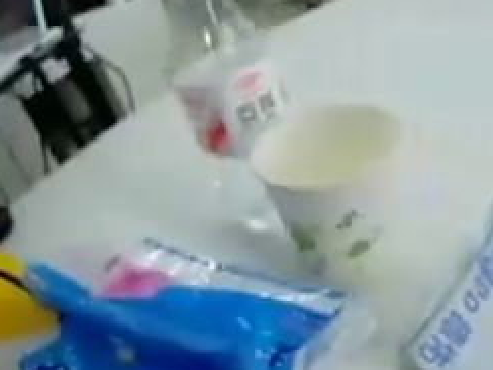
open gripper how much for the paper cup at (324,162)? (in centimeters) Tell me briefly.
From the image, the width of the paper cup at (324,162) is estimated at 5.8 cm.

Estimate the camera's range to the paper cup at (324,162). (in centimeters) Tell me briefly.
Relative to the camera, the paper cup at (324,162) sits at a depth of 18.6 cm.

